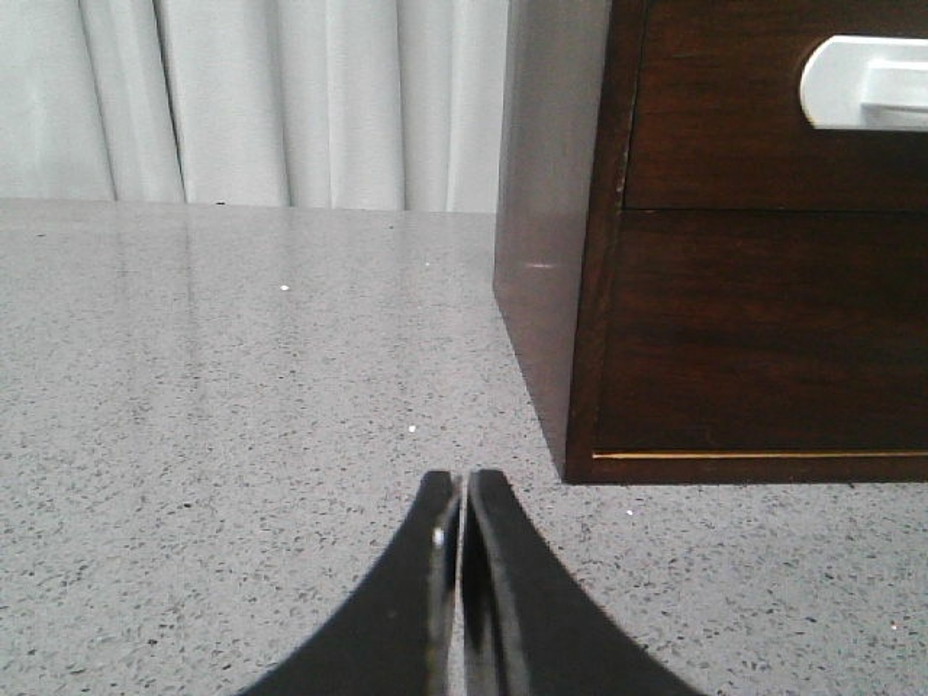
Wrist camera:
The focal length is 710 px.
Operator: How far should the end effector advance along its axis to be level with the drawer at (725, 116) (inches)? No need to be exact.
Robot: about 6 in
Operator: Before grasping the drawer at (725, 116), should you move the gripper right? Write 1 for yes and 0 for no.
Robot: 1
Operator: How far is the drawer at (725, 116) displaced vertically from the end effector's aim, in the end effector frame (inches)? No need to be exact.
Robot: up 2 in
